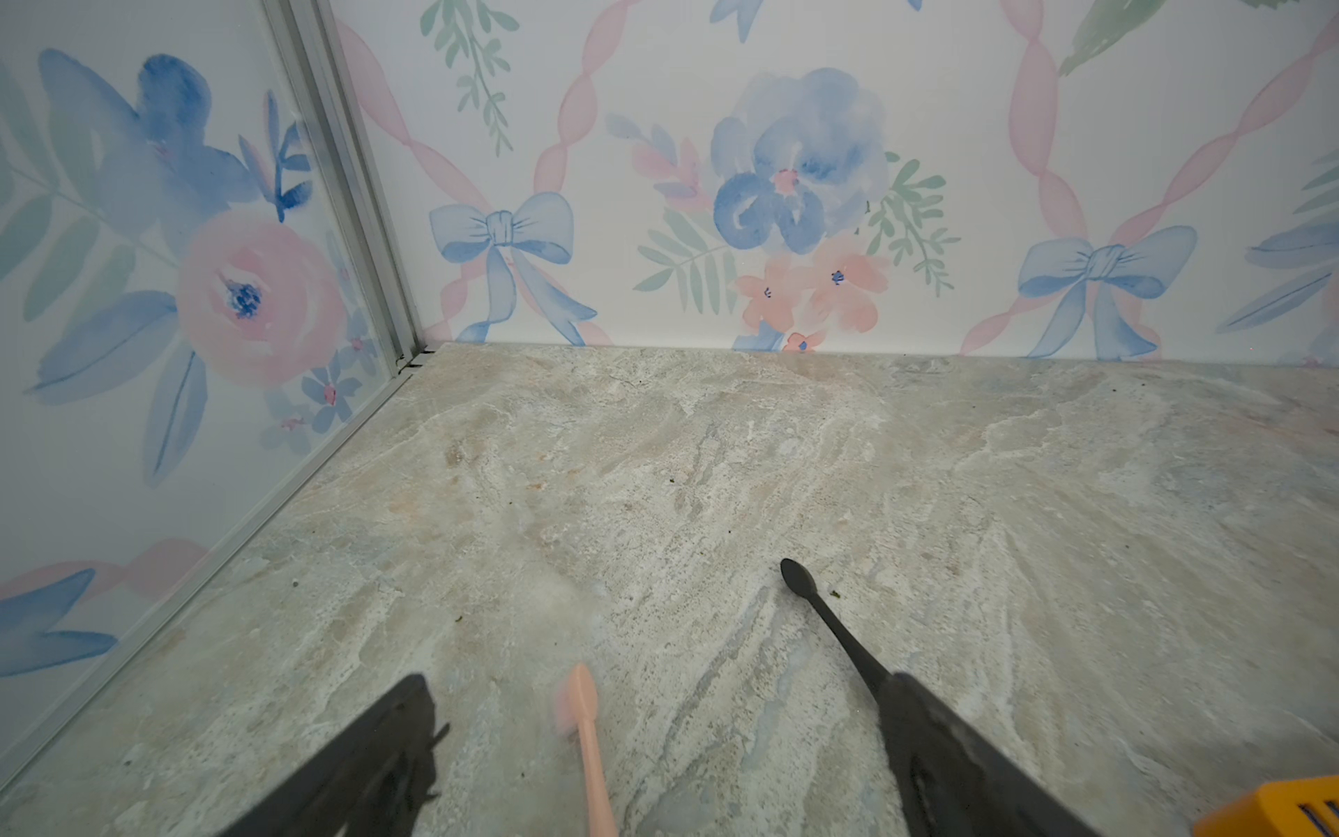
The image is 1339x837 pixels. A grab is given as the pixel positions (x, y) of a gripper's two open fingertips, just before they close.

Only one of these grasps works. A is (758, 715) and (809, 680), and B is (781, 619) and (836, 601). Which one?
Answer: B

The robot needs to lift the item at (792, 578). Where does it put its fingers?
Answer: [[799, 637], [845, 614]]

